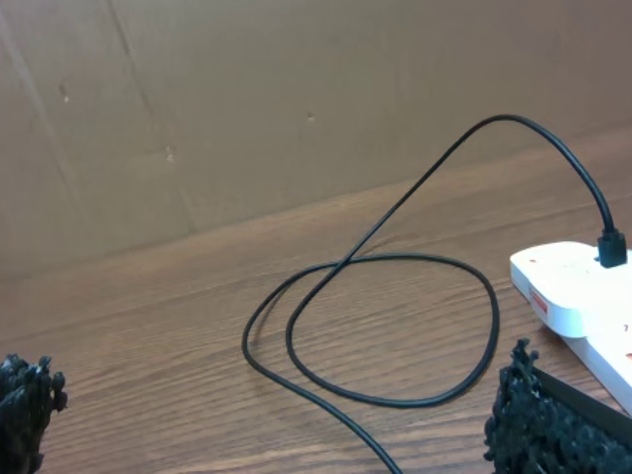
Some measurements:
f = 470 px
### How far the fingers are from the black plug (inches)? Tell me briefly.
Distance from the fingertips to the black plug: 12.5 inches.

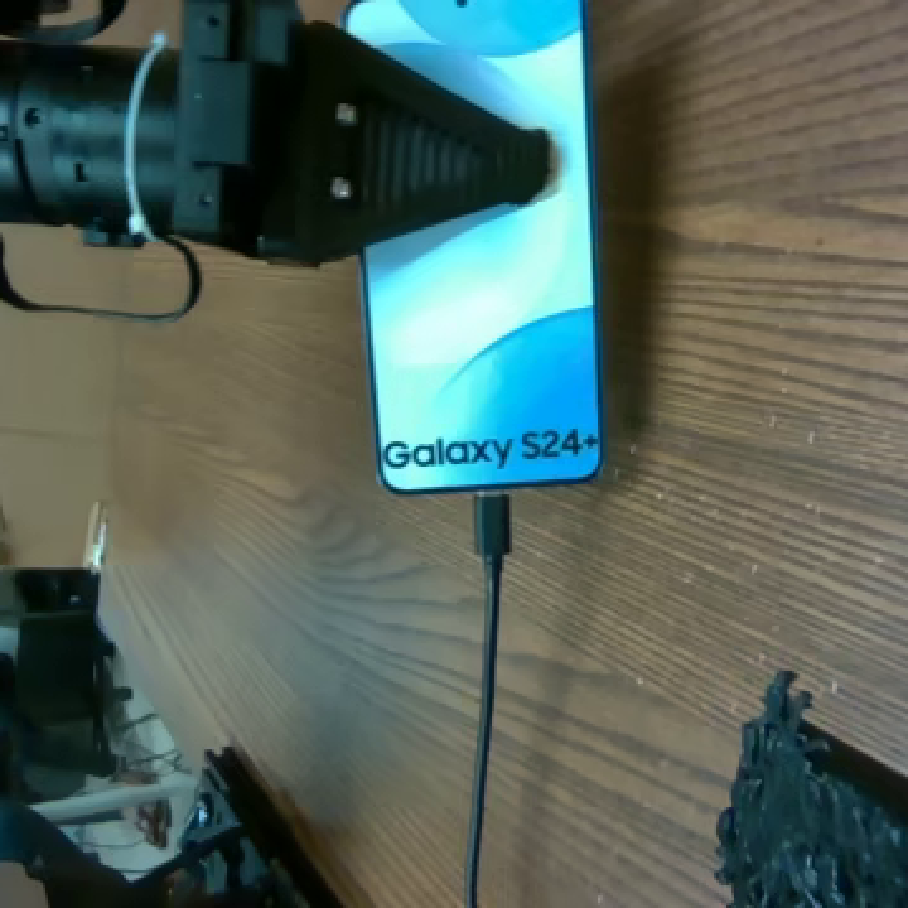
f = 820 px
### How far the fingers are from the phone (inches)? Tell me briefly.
Distance from the fingertips to the phone: 7.5 inches.

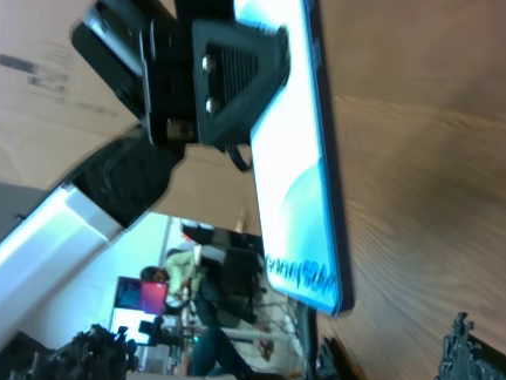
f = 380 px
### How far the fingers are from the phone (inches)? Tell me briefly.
Distance from the fingertips to the phone: 3.3 inches.

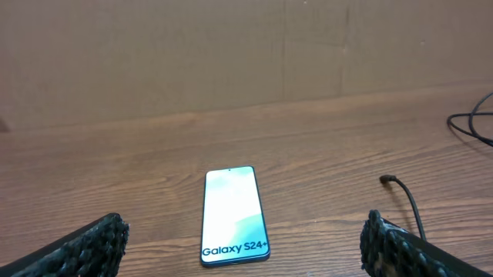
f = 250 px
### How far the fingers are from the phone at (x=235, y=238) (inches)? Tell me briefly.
Distance from the fingertips to the phone: 7.8 inches.

